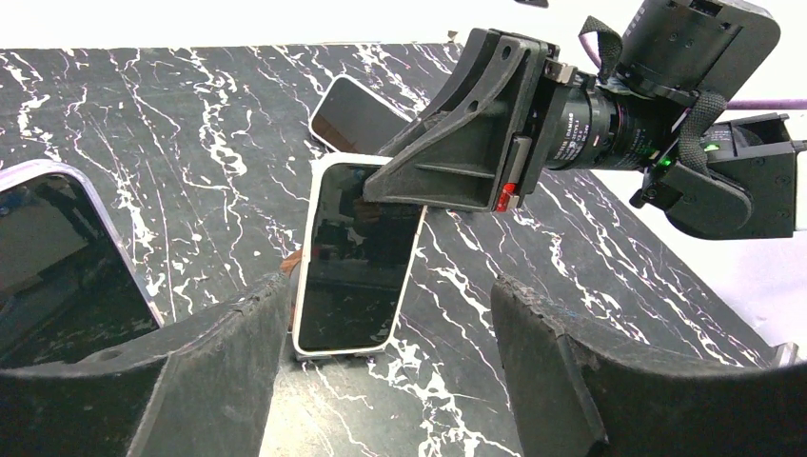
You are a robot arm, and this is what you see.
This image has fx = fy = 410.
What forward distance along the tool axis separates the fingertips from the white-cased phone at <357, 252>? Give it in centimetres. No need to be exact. 8
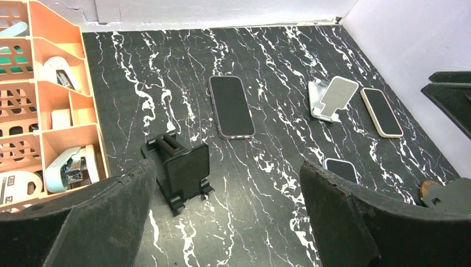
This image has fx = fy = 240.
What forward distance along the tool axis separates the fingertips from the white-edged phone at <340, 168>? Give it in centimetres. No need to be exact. 19
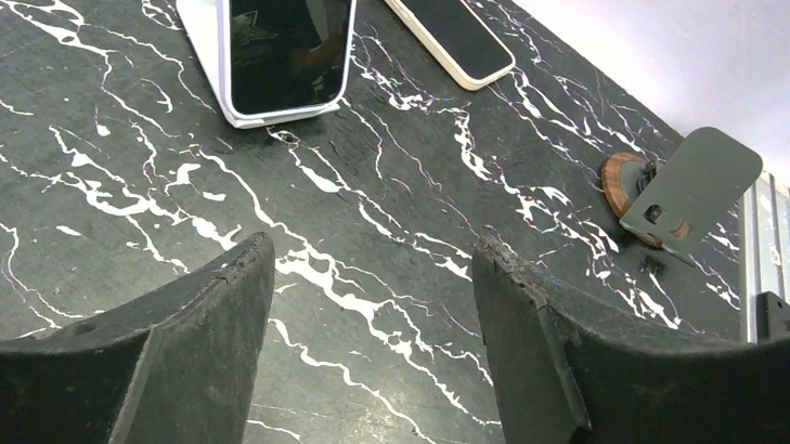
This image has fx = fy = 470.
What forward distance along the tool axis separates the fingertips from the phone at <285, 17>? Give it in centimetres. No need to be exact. 14
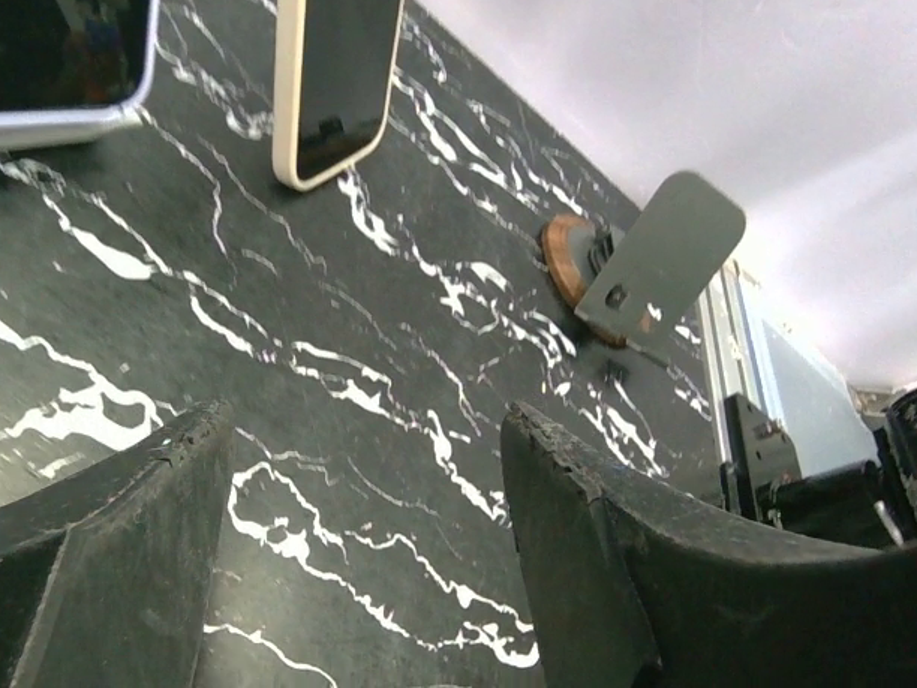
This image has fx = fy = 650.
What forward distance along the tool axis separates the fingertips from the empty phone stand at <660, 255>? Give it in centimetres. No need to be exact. 19
